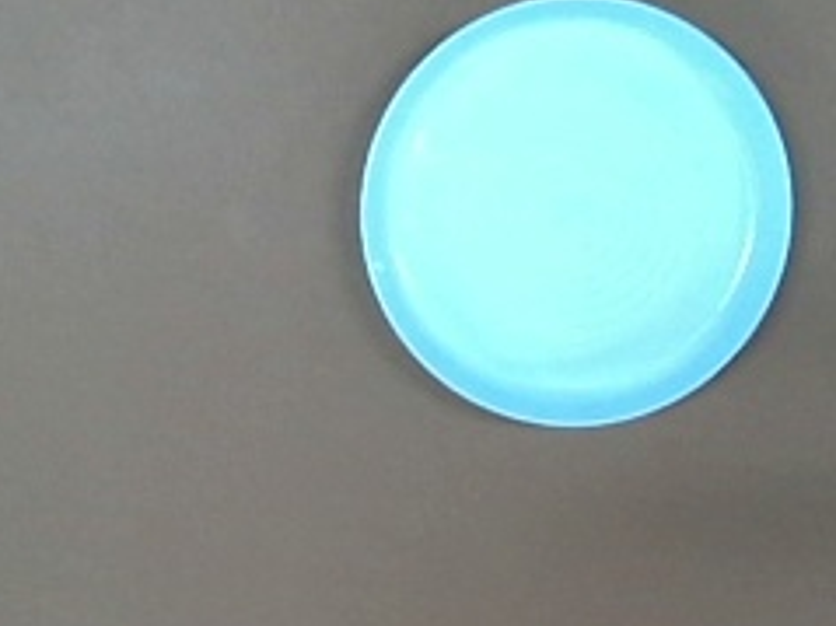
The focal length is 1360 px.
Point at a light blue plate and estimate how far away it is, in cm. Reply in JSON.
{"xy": [575, 187], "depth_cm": 59.7}
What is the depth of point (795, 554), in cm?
62.7
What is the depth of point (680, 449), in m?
0.621
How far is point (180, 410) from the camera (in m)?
0.626
